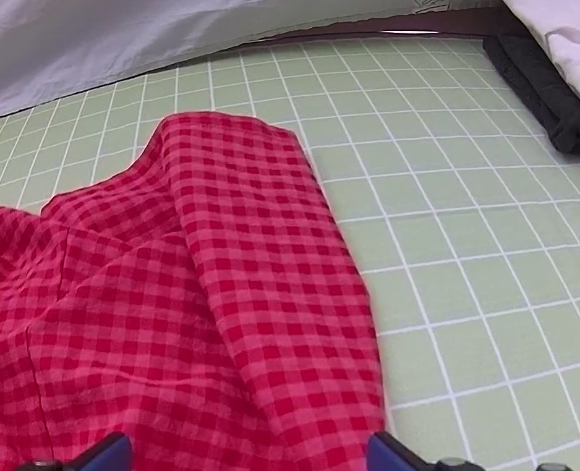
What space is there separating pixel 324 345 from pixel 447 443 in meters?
0.09

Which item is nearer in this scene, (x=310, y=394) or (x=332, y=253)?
(x=310, y=394)

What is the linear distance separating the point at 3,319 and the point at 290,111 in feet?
1.03

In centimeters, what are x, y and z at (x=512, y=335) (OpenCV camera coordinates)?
(14.8, 5.9, 27.6)

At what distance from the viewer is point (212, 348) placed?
0.26 meters

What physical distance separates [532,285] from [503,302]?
0.101 ft

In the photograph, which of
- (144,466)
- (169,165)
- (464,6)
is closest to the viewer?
(144,466)

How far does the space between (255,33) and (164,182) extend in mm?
277

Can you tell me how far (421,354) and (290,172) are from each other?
165 millimetres

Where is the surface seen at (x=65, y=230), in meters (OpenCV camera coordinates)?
(-0.152, -0.008, 0.292)

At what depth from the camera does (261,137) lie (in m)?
0.37

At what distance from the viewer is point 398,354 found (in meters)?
0.27

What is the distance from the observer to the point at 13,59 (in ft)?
1.59

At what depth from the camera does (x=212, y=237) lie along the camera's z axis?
28.3 centimetres

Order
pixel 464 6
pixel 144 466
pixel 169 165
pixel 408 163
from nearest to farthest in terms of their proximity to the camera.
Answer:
pixel 144 466, pixel 169 165, pixel 408 163, pixel 464 6

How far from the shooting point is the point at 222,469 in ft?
0.68

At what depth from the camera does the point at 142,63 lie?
519mm

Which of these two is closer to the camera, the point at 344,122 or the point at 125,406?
the point at 125,406

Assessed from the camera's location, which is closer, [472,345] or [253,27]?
[472,345]

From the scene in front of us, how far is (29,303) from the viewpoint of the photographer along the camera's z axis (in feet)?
0.86

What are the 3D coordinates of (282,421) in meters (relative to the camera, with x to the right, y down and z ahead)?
(-0.003, 0.089, 0.211)

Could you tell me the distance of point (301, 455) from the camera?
20.1cm

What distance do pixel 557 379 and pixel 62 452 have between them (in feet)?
0.99
